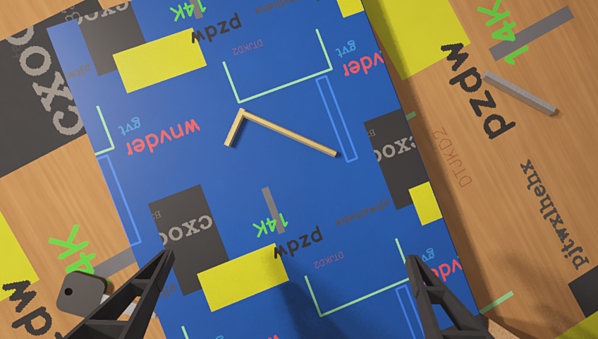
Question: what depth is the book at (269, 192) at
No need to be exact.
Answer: That's 7in.

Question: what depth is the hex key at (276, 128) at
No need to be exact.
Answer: That's 7in.

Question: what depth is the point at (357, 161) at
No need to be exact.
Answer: That's 7in.

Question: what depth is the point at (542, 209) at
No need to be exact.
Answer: That's 8in.

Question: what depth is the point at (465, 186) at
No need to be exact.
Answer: That's 8in.

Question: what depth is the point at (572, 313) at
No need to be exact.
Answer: That's 8in.

